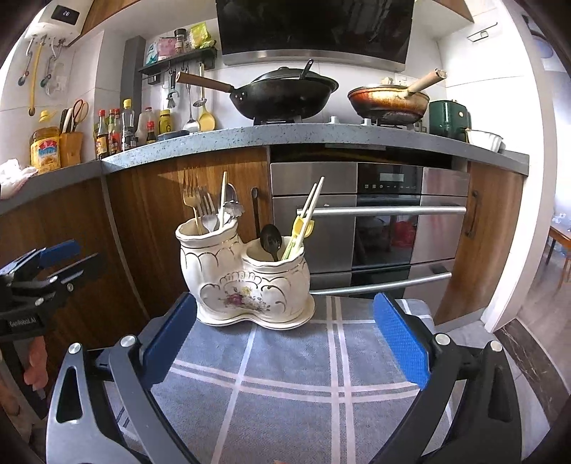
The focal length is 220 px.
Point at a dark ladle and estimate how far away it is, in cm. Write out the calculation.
Position in the image: (270, 237)
Endpoints: (271, 223), (271, 255)
Span in pixels = 255 − 223 = 32 px
Physical span ≈ 4.3 cm
Distance = focal length × physical span ÷ span in pixels = 220 × 4.3 ÷ 32 = 29.6 cm
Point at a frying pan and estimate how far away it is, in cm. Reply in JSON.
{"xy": [389, 104], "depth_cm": 56.5}
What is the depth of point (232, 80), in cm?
84.5
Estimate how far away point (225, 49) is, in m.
0.702
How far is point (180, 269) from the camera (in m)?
0.561
